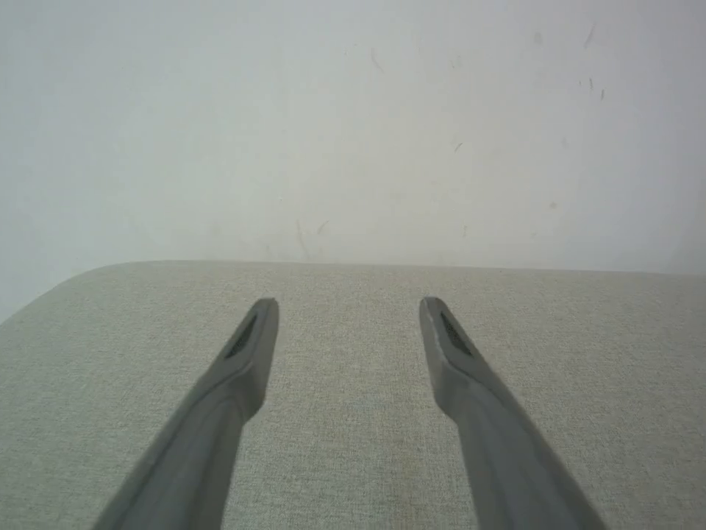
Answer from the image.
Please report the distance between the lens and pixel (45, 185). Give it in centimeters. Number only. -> 61.4
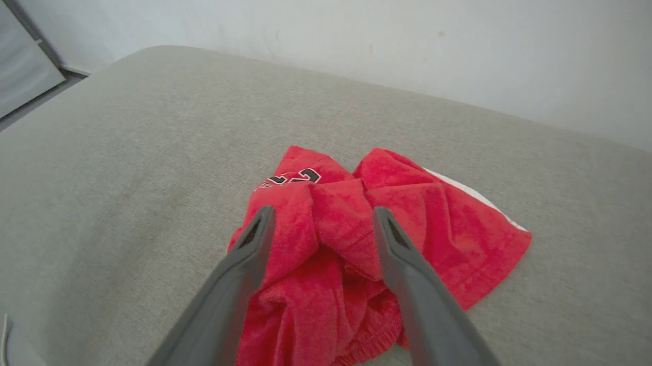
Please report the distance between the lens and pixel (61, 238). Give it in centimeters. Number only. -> 25.5
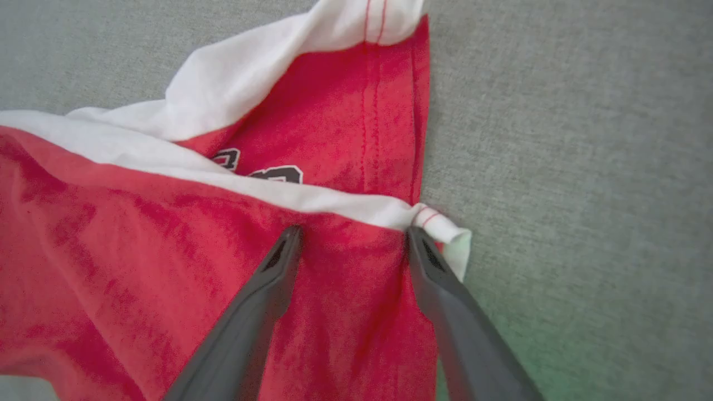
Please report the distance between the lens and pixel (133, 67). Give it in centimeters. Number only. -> 16.9
